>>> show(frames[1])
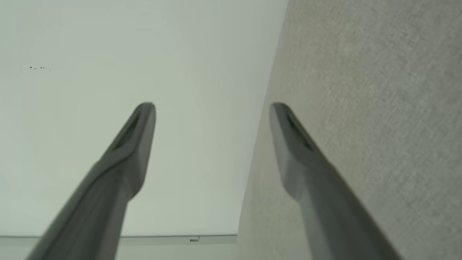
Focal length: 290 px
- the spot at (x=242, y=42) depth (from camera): 636 mm.
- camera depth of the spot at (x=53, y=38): 587 mm.
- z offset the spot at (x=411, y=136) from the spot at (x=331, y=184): 97 mm.
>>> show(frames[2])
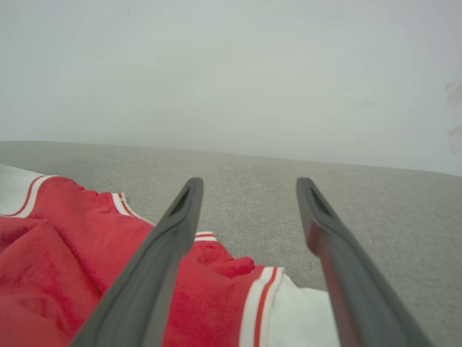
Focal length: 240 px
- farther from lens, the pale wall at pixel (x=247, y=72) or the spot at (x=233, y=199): The pale wall at pixel (x=247, y=72).
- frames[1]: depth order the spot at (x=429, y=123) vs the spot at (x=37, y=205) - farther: The spot at (x=37, y=205).
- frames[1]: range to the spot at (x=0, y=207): 987 mm.
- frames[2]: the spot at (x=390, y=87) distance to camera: 464 mm.
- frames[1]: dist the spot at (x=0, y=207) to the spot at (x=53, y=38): 766 mm.
